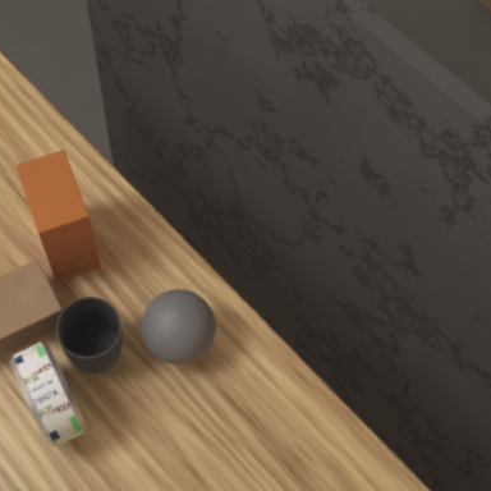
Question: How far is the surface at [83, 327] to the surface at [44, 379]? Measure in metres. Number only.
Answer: 0.112

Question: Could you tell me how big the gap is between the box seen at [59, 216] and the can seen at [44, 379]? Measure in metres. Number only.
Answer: 0.075

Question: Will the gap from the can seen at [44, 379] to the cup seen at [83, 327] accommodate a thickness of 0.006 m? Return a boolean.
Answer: True

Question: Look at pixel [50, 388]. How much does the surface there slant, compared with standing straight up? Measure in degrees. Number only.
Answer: 77

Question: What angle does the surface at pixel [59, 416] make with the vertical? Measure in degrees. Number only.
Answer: 44

